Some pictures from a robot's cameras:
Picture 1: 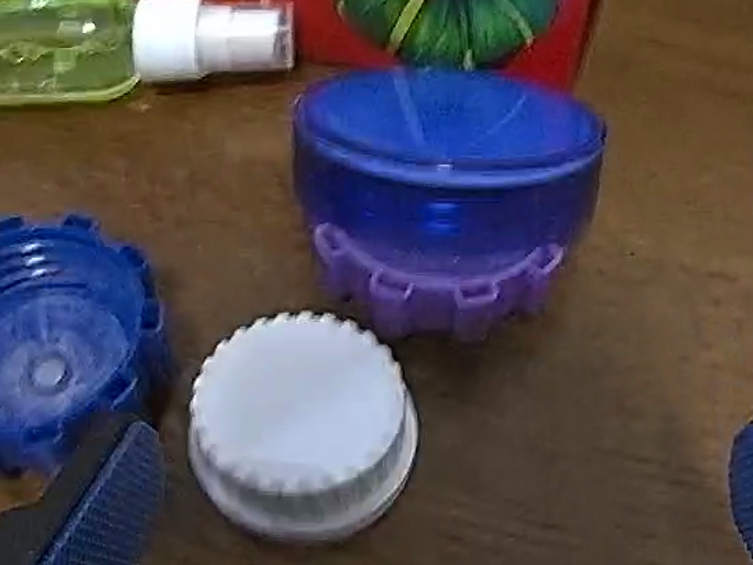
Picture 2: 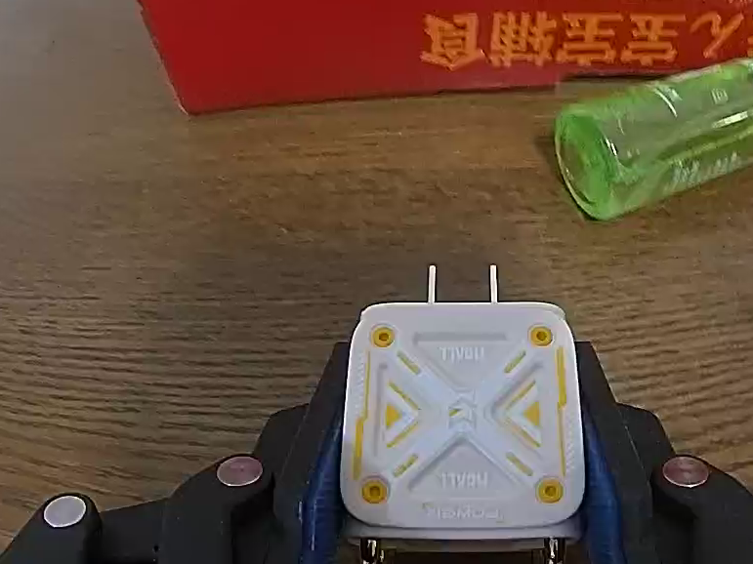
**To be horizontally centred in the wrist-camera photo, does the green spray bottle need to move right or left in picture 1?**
Right.

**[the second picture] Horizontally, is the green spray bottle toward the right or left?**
Right.

